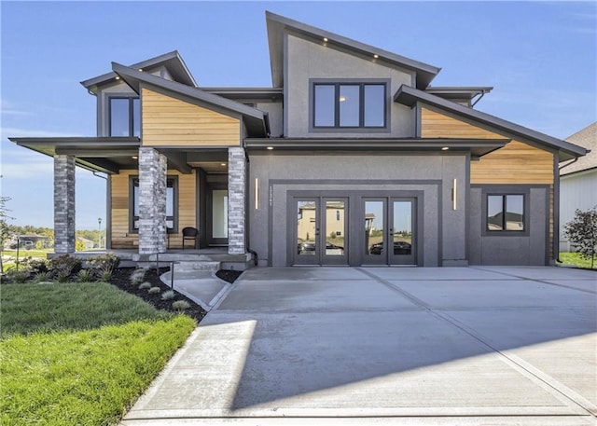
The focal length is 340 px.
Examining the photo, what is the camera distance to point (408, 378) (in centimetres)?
304

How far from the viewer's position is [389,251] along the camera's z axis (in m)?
10.9

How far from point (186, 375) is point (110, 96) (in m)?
13.2

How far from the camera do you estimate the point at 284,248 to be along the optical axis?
35.2 feet

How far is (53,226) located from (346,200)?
8929 mm

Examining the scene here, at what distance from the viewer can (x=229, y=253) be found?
31.7 ft

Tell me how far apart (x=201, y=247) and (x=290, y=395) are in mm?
10575

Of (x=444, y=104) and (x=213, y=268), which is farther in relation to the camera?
(x=444, y=104)

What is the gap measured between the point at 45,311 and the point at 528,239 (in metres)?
13.2

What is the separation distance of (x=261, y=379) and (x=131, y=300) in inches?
148

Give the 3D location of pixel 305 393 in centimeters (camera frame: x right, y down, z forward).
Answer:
(6, 148, 279)

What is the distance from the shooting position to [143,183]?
375 inches

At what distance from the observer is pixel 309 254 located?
1082cm

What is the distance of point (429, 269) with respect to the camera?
10055mm

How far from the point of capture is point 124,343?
3676 mm

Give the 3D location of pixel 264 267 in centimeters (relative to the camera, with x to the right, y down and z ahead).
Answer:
(-106, 168, 1056)

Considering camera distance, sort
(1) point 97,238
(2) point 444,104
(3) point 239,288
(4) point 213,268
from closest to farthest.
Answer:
(3) point 239,288 → (4) point 213,268 → (2) point 444,104 → (1) point 97,238

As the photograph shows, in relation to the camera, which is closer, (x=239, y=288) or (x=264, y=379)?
(x=264, y=379)

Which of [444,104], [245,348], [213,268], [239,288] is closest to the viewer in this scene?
[245,348]

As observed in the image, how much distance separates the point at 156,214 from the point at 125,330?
6103 millimetres

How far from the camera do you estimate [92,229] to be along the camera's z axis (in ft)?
65.5

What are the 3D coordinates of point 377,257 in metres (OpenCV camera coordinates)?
(2.51, 1.43, 10.84)

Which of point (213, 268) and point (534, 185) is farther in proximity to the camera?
point (534, 185)
